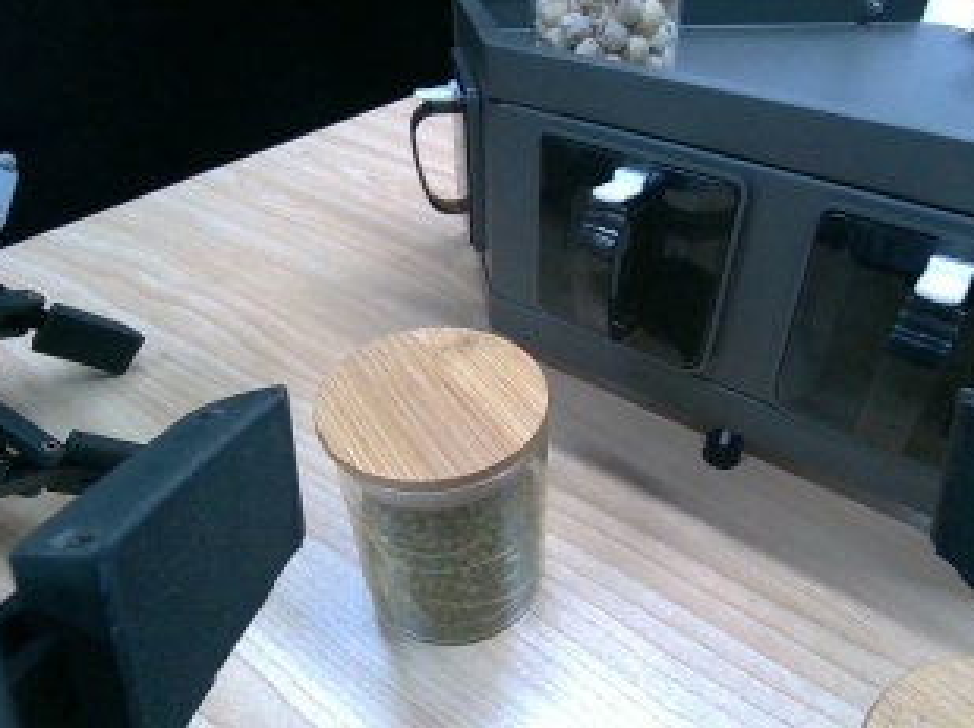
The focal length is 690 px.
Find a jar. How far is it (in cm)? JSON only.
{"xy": [433, 477], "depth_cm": 17.4}
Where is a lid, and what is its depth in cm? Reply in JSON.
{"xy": [430, 404], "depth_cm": 19.5}
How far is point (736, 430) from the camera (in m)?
0.282
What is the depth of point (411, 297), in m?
0.390
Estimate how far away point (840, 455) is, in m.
0.259
